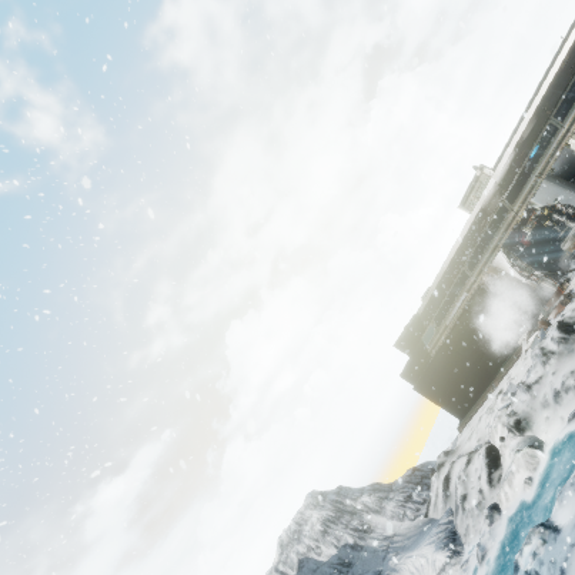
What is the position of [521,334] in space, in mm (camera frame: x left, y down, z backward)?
(-10183, 1921, -19378)

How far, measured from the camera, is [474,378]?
71.3 feet

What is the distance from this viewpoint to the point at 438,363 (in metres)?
22.5

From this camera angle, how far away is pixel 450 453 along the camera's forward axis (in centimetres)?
2138

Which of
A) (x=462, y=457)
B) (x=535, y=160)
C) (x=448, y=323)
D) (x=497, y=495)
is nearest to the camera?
(x=497, y=495)

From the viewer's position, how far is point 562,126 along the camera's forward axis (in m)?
15.4

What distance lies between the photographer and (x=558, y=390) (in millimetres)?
13951

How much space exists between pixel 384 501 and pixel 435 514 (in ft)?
9.47

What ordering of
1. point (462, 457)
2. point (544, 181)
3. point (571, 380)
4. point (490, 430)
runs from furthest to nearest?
point (462, 457)
point (490, 430)
point (544, 181)
point (571, 380)

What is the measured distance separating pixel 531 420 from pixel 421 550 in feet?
23.1

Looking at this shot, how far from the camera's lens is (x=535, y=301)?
18559 millimetres

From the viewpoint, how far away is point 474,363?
841 inches

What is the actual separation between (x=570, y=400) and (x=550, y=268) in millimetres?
12242

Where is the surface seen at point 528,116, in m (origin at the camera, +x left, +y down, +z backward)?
(-10.20, -7.24, -17.96)

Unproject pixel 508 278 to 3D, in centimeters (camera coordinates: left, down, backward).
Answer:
(-918, -44, -1828)

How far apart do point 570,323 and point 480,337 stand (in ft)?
18.6

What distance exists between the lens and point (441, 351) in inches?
869

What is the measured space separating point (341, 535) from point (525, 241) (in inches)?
757

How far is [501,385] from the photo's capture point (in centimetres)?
1967

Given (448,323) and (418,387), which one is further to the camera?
(418,387)

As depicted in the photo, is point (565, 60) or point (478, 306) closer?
point (565, 60)

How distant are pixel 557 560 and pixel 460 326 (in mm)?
11883

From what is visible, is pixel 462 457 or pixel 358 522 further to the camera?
pixel 358 522
